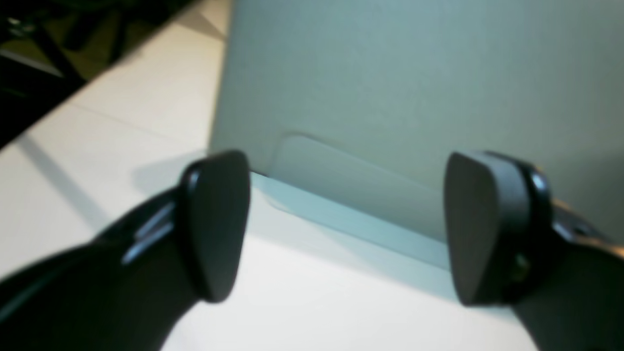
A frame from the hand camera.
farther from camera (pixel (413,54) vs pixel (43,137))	pixel (43,137)
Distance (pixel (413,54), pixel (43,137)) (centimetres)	47.4
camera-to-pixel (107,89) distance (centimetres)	61.5
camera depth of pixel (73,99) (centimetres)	57.2
